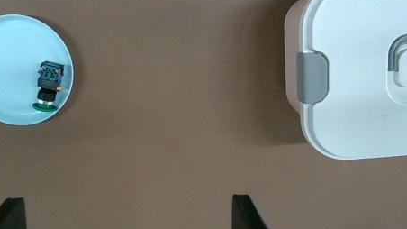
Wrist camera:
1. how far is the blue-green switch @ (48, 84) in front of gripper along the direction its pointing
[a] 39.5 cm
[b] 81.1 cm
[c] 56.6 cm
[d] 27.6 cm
[a] 39.5 cm
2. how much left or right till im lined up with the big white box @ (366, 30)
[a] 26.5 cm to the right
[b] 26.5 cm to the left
[a] 26.5 cm to the right
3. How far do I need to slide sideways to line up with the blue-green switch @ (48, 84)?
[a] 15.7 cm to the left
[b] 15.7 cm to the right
[a] 15.7 cm to the left
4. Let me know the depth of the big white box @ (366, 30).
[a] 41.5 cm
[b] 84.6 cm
[a] 41.5 cm
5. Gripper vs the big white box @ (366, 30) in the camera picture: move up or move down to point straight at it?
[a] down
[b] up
[b] up
